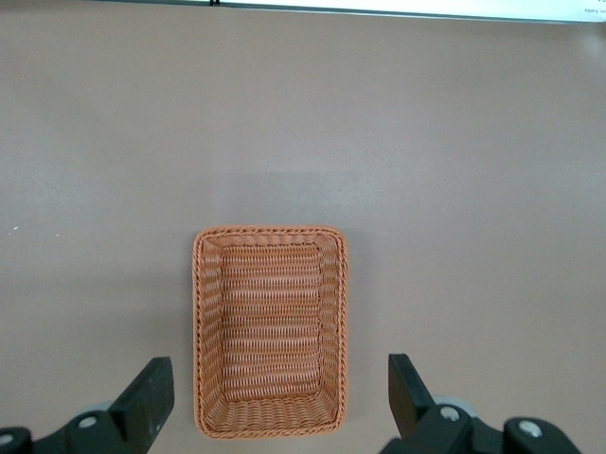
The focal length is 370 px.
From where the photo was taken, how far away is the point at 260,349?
632 mm

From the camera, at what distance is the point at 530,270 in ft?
2.21

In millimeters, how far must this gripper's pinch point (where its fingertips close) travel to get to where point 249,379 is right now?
517

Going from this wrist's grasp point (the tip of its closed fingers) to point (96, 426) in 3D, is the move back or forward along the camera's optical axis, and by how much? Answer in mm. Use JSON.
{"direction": "back", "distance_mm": 63}

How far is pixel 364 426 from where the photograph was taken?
0.65 metres

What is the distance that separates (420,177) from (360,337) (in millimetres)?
305

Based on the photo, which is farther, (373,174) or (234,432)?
(373,174)

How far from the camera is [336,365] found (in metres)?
0.60

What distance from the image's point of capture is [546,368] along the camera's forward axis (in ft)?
2.23

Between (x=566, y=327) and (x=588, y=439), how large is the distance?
215 mm

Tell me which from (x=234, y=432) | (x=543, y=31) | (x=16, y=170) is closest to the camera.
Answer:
(x=234, y=432)

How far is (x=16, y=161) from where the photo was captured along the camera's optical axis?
60.4 centimetres

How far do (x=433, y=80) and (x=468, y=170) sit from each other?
0.568ft

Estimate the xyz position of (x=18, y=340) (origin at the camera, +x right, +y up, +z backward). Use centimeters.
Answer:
(-47.9, -18.8, -60.7)

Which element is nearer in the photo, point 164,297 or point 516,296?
point 164,297

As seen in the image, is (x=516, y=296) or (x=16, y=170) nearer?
(x=16, y=170)

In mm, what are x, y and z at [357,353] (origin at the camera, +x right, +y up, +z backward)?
(93, -223, -651)

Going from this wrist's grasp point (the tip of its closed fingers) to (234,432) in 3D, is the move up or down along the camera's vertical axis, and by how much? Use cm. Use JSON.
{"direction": "down", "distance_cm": 26.0}

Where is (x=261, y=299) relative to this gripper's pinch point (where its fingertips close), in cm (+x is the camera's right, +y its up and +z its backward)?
(-6.4, -6.2, -46.7)

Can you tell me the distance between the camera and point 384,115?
0.65m

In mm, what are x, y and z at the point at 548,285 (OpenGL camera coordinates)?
(453, -106, -677)

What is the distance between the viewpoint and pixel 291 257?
631 mm

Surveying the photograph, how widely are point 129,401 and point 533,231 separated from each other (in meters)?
0.74

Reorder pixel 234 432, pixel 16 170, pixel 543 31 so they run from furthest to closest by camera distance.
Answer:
1. pixel 543 31
2. pixel 16 170
3. pixel 234 432

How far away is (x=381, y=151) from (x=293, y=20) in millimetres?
275

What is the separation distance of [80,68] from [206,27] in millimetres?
221

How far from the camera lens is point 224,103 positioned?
2.055ft
